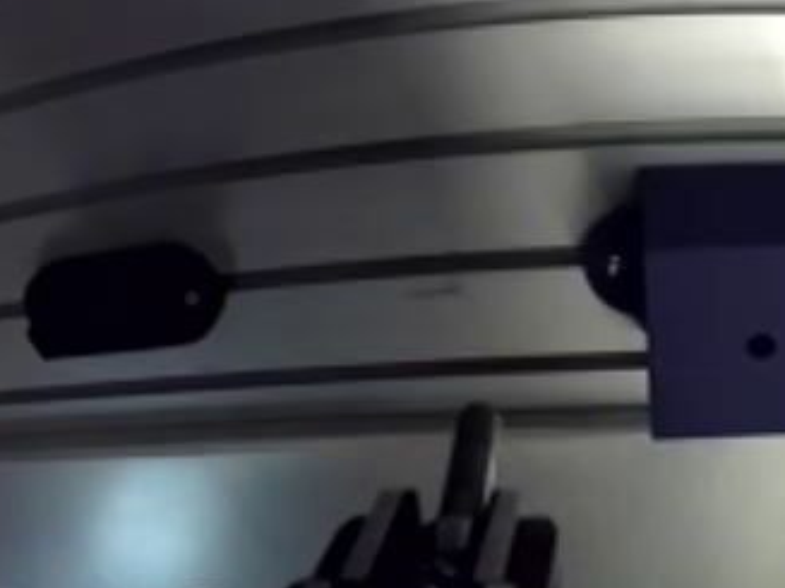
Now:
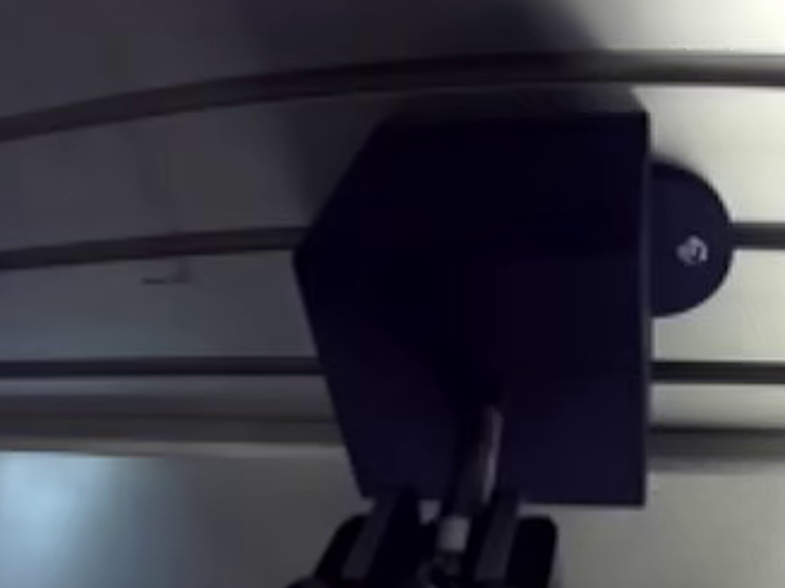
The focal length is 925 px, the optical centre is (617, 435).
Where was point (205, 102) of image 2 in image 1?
[491, 146]
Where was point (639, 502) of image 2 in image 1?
out of view
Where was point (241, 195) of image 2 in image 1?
[515, 221]
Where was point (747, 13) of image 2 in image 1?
out of view
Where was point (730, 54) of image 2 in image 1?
out of view
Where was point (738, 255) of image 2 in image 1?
out of view
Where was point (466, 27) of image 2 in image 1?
[712, 98]
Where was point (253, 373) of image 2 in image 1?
[495, 371]
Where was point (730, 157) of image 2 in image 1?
out of view
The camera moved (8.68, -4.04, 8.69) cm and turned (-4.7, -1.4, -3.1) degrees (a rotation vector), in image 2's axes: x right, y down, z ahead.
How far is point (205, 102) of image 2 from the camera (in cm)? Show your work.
In image 1: (491, 146)
Lens distortion: too large to triangulate
Estimated depth: about 23.6 cm
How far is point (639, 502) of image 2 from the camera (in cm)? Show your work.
In image 1: out of view, so can't triangulate
Estimated depth: about 22.7 cm
